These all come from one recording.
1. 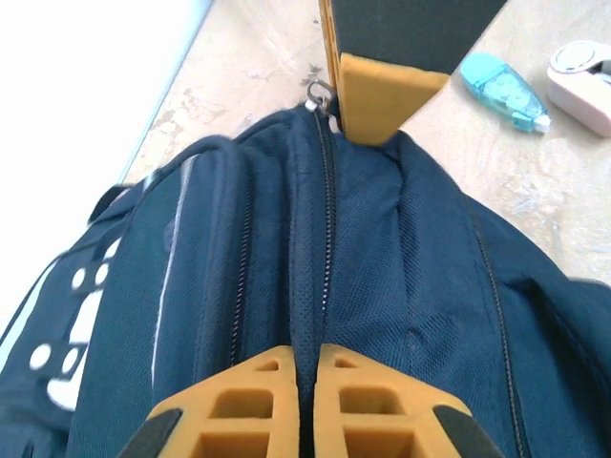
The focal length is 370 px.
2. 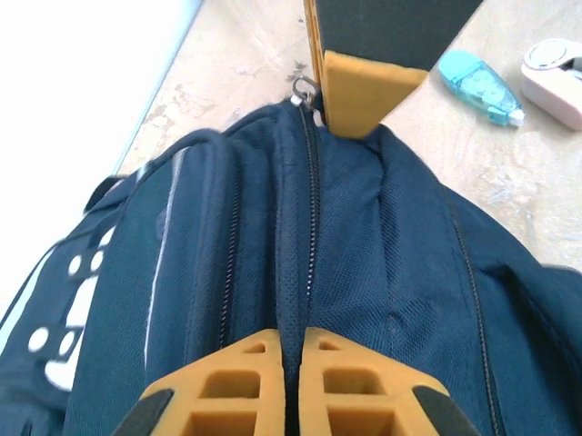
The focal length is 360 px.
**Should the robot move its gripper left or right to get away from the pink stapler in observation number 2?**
Left.

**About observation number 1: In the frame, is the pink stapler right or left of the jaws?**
Right.

